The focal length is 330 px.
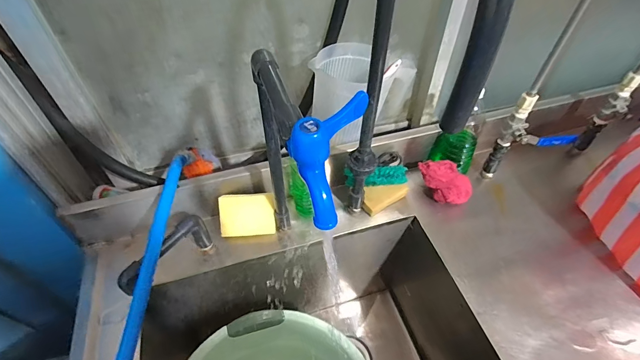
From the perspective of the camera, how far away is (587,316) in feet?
1.792

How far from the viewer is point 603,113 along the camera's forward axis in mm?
697

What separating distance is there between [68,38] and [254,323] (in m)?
0.581

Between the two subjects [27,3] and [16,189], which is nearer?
[27,3]

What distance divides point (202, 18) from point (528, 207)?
697 millimetres

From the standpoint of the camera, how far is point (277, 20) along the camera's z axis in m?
0.576

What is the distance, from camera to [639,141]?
54.2 cm

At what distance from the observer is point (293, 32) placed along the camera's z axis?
60.1cm

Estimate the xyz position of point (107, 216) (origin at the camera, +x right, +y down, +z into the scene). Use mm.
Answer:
(-386, 66, 609)

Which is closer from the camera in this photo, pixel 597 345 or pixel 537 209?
pixel 597 345

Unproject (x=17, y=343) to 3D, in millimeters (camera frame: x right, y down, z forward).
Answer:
(-534, 289, 591)

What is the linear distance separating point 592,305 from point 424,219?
0.299 meters

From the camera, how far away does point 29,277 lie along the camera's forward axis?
2.095 ft

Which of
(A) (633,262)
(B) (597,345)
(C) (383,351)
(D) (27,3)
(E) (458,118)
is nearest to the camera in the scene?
(E) (458,118)

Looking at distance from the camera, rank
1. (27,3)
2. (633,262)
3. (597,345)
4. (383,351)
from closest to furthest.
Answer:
1. (27,3)
2. (597,345)
3. (633,262)
4. (383,351)

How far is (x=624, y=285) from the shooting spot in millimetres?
580

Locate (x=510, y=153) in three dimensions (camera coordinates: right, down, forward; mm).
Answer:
(440, -62, 774)

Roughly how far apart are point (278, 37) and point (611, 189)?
64.1 cm

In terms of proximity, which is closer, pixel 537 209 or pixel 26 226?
pixel 26 226

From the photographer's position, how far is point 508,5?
0.205m

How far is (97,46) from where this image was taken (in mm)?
529

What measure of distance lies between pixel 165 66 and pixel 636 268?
874 millimetres

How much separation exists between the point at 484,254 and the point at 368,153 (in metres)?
0.280
